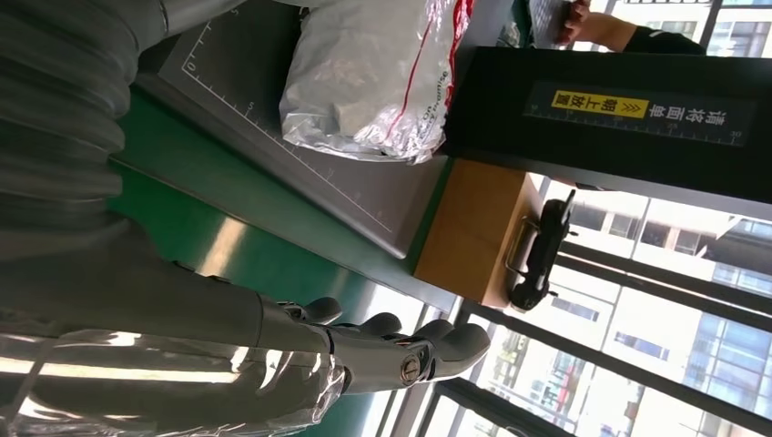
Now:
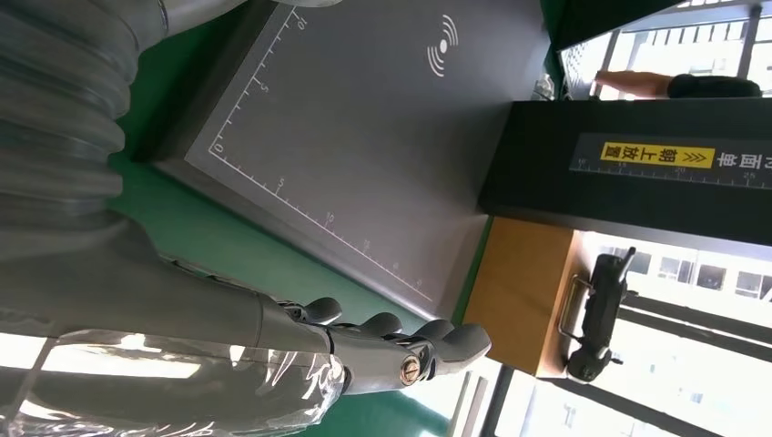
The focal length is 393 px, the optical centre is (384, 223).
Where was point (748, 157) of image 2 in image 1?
[674, 110]
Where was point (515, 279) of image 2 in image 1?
[470, 218]
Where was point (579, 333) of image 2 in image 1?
[524, 269]
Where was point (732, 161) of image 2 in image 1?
[661, 112]
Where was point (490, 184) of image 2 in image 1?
[450, 126]
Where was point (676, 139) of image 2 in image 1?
[618, 91]
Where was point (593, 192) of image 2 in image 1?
[541, 136]
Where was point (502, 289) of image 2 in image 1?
[458, 227]
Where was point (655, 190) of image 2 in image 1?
[595, 136]
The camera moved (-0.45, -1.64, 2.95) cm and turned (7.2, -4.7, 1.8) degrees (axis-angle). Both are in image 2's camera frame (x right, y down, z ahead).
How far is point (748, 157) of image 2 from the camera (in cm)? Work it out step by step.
In image 1: (674, 110)
Lens distortion: small
Corrected for the turn = (674, 110) rotated by (-7.2, 4.7, -1.8) degrees = (714, 146)
Disparity in x = 714 - 748 = -34 px
Pixels from centre = 714 - 384 = 330 px
Depth = (focal length * move right - pixels from centre * move ahead) / disparity = (393 * (-0.45) - 330 * 2.95) / (-34) = (-176.85 - 973.5) / (-34) = -1150.35 / (-34) = 33.8 cm
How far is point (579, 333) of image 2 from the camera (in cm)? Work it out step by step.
In image 1: (524, 269)
Lens distortion: small
Corrected for the turn = (524, 269) rotated by (-7.2, 4.7, -1.8) degrees = (568, 317)
Disparity in y = 317 - 333 = -16 px
Pixels from centre = 317 - 223 = 94 px
Depth = (focal length * move down - pixels from centre * move ahead) / disparity = (393 * (-1.64) - 94 * 2.95) / (-16) = (-644.52 - 277.3) / (-16) = -921.82 / (-16) = 57.6 cm
